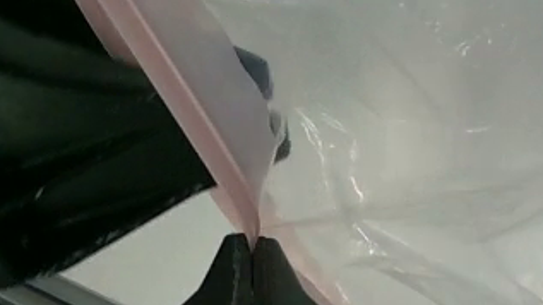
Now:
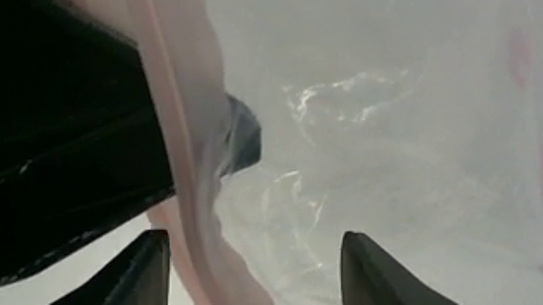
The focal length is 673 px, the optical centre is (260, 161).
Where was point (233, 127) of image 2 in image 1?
moved
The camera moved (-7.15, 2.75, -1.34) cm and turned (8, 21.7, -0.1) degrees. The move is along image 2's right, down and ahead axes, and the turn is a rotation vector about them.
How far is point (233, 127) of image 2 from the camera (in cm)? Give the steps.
Same point in image 1: it moved, so can't triangulate
Estimated depth ≈ 16.9 cm
